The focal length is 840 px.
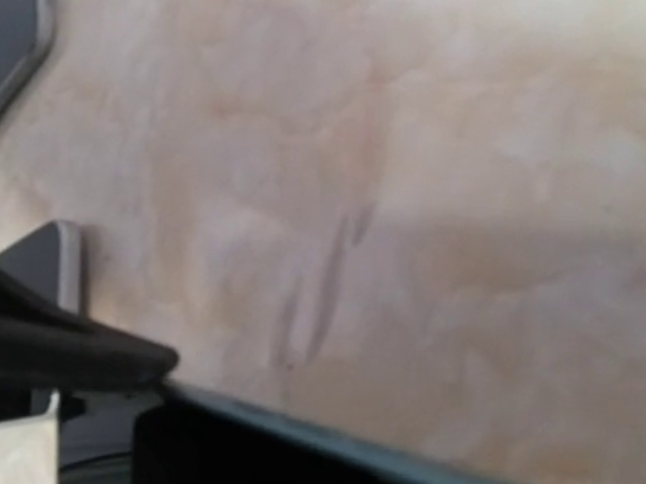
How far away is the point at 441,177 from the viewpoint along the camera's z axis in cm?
17.8

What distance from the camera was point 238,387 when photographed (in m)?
0.22

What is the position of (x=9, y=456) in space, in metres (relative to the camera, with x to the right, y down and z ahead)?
(-0.127, 0.086, 0.322)

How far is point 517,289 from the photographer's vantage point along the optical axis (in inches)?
6.27

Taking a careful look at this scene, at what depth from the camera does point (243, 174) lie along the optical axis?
0.23m

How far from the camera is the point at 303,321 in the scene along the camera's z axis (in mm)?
203

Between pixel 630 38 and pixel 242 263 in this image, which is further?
pixel 242 263

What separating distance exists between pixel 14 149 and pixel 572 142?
0.28 meters

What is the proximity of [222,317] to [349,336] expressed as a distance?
0.163 feet

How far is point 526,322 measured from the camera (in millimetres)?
157

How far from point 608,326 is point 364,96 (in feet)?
0.28

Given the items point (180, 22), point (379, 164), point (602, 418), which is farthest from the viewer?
point (180, 22)

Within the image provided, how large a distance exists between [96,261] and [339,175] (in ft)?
0.39

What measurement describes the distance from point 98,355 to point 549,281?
0.08 m

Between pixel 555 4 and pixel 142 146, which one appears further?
pixel 142 146

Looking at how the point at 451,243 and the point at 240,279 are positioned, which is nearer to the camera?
the point at 451,243

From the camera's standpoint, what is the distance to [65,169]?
0.32m

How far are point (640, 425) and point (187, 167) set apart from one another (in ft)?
0.52

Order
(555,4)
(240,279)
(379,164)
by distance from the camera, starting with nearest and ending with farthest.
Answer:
(555,4)
(379,164)
(240,279)

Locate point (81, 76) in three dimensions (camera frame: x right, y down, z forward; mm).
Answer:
(-93, -64, 318)

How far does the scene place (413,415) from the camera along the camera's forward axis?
6.82 inches

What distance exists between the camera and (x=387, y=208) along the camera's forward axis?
18.8 centimetres

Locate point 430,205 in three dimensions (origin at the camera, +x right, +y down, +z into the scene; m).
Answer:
(0.023, -0.008, 0.179)
